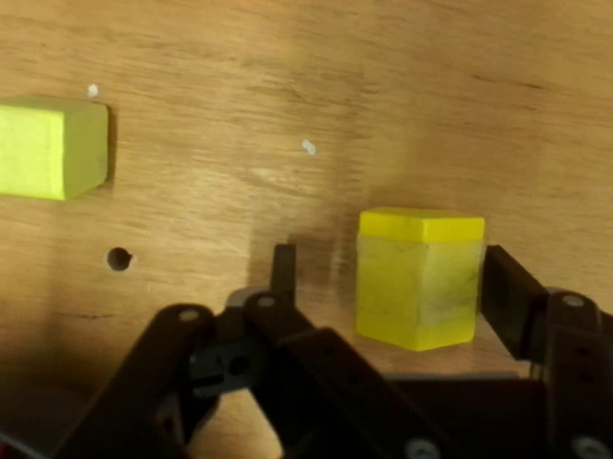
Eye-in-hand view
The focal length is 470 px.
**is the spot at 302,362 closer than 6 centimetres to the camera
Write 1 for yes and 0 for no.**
0

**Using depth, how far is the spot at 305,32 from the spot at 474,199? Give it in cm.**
8.6 centimetres

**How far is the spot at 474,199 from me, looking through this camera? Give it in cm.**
17.2 centimetres

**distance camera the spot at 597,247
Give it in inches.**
6.7 inches

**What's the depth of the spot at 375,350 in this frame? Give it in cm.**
18.3 centimetres

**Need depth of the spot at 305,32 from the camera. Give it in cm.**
16.8 centimetres

